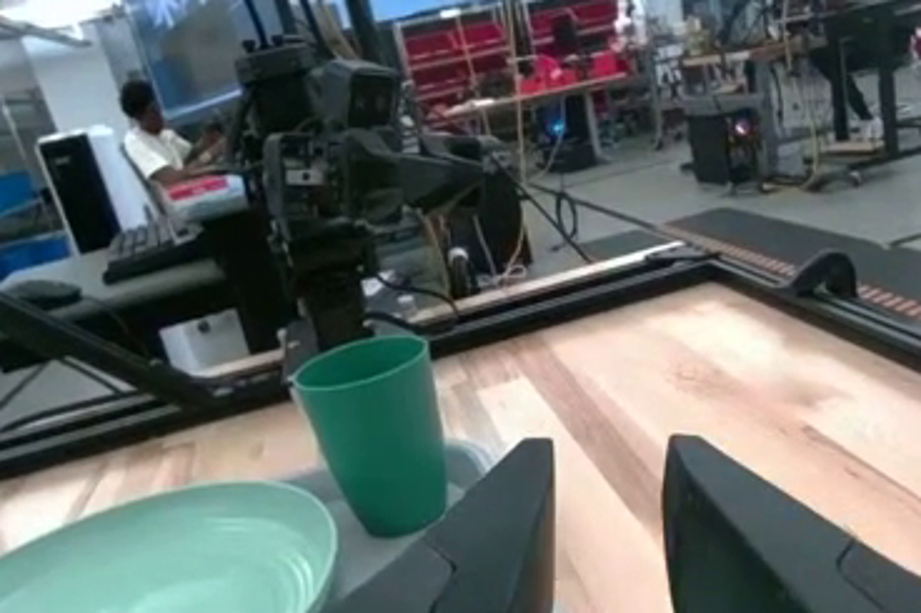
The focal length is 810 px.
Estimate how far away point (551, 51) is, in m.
5.616
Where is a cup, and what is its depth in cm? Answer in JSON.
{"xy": [386, 394], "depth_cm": 45.0}
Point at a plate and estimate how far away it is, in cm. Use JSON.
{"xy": [203, 559], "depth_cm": 49.6}
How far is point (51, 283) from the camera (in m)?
1.185
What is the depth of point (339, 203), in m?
0.570
